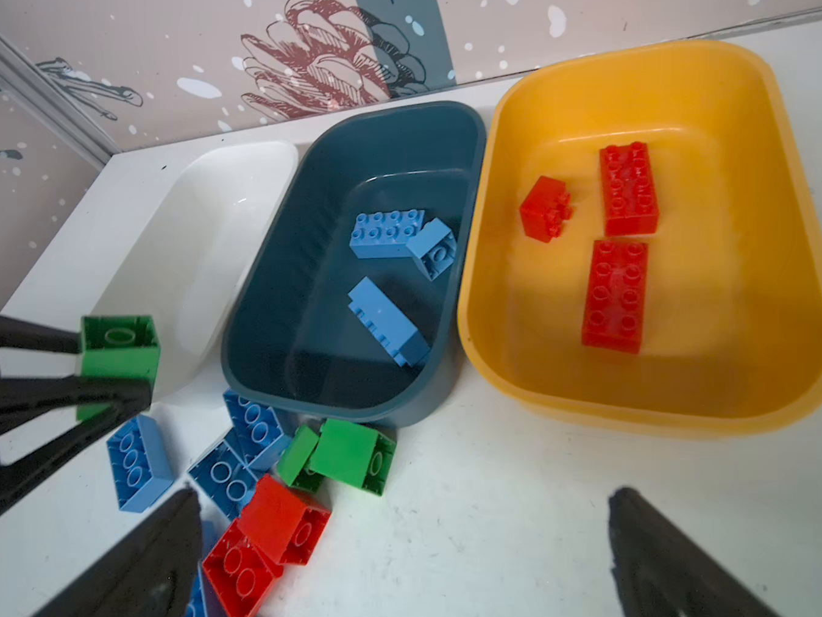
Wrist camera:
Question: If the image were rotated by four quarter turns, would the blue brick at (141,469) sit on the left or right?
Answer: left

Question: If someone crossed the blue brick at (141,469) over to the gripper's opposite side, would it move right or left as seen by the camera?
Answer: right

